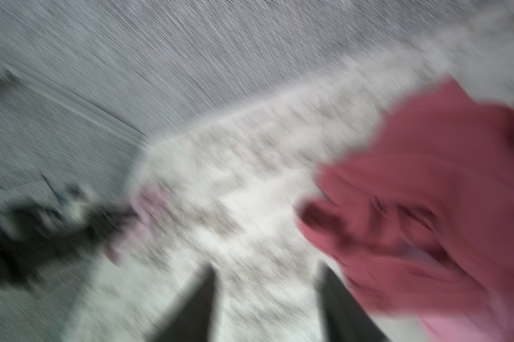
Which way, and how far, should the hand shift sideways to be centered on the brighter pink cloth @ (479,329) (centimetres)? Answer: 16.8 centimeters right
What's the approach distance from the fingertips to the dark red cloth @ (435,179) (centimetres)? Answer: 9.1 centimeters
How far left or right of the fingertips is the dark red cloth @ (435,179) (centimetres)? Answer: 15.5 centimeters right
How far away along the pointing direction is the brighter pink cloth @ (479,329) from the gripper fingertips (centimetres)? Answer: 2.0 centimeters
